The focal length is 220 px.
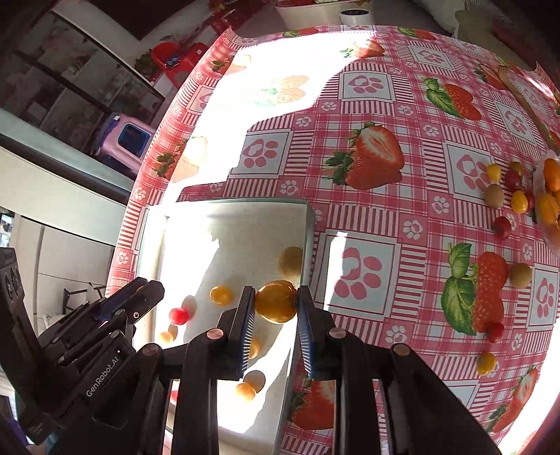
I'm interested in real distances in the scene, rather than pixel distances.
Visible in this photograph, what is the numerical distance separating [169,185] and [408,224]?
308 millimetres

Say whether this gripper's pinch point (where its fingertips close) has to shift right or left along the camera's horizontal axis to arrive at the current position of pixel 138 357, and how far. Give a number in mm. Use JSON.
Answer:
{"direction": "left", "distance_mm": 48}

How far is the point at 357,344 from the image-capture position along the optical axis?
0.214 ft

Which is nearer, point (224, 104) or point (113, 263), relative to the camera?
point (113, 263)

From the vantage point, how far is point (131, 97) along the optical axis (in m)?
1.236

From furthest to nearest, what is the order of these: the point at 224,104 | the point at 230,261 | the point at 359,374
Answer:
1. the point at 224,104
2. the point at 230,261
3. the point at 359,374

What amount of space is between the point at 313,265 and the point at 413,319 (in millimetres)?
104

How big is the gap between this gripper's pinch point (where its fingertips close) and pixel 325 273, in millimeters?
73

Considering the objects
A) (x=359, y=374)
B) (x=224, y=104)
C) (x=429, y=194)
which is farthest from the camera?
(x=224, y=104)

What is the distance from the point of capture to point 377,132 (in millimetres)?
197

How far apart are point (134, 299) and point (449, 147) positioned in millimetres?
330

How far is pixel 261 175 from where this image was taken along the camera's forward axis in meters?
0.238

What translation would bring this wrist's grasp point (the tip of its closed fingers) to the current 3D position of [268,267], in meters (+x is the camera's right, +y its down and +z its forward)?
(-0.007, -0.010, 0.075)

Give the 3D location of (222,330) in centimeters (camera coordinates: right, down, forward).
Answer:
(-2.0, 3.6, 7.7)

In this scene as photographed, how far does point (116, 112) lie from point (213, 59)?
1215 millimetres

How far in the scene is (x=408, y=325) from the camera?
14.7 cm

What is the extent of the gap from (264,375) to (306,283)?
0.103m

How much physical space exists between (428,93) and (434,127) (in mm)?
66

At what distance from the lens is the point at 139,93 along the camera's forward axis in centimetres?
128.3

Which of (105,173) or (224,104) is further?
(105,173)

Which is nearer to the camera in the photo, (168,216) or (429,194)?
(429,194)

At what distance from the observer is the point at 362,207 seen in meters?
0.186

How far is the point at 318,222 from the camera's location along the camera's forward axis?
0.201m

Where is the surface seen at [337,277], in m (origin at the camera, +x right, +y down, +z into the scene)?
(0.055, 0.033, 0.181)

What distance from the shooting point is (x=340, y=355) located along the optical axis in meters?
0.064

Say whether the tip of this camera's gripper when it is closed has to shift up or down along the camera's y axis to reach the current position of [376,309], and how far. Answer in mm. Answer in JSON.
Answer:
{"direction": "down", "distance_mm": 24}

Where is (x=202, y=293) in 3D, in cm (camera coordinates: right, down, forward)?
(-8.0, 6.0, 22.5)
